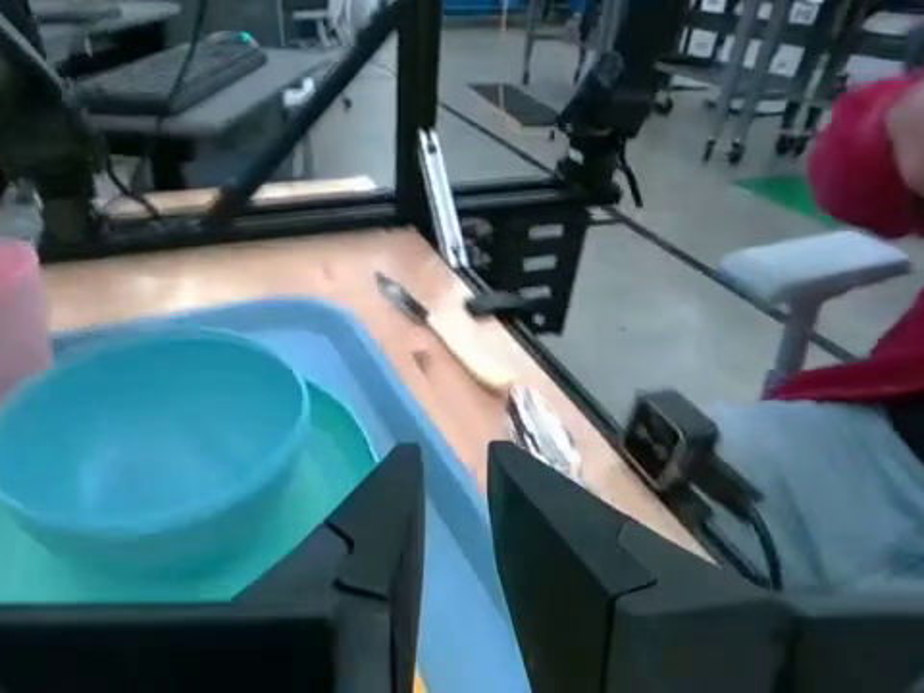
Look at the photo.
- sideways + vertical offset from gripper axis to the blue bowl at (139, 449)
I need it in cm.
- left by 15.3 centimeters and down by 11.6 centimeters
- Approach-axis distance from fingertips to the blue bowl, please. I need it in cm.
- approximately 21.5 centimeters
